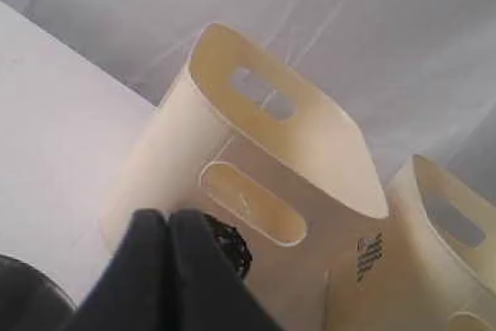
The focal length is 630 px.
1. Quick one: gripper-relative move to the circle bin at (449,326), all three components in cm? Leave out the unit. Positive means right and down and forward.
+20.9, +25.2, +27.1
